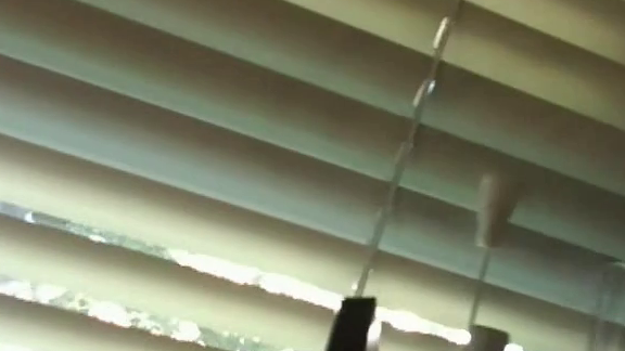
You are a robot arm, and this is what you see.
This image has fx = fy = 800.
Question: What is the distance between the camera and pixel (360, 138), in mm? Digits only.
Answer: 238

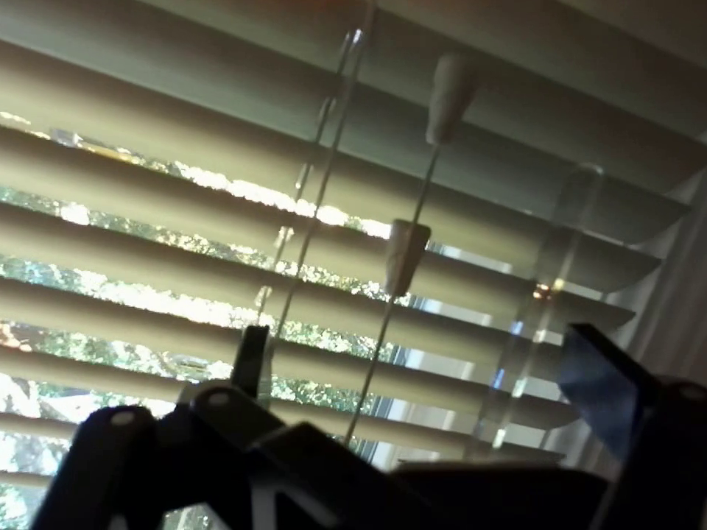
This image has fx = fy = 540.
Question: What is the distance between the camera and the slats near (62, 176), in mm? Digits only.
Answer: 146

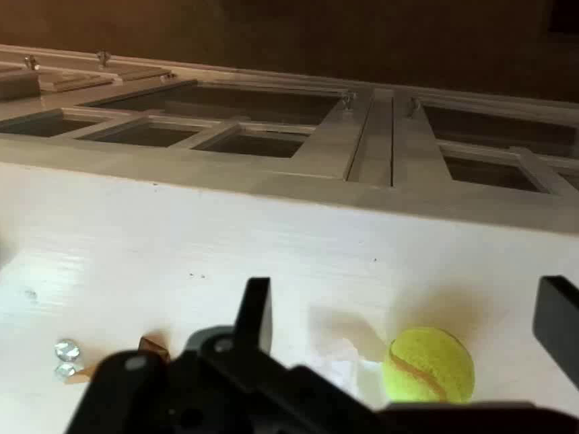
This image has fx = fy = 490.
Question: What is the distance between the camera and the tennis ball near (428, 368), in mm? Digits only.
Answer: 318

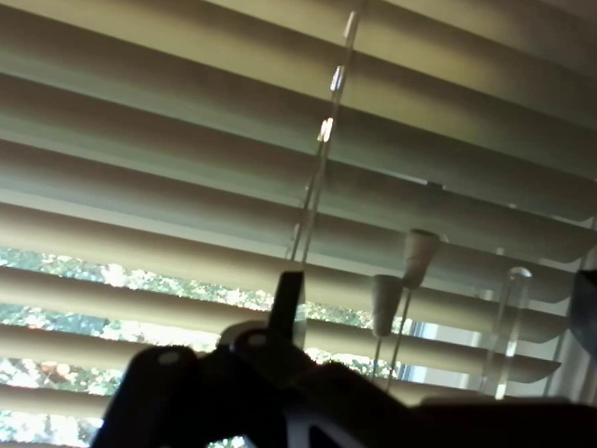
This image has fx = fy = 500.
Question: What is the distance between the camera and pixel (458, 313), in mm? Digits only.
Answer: 205

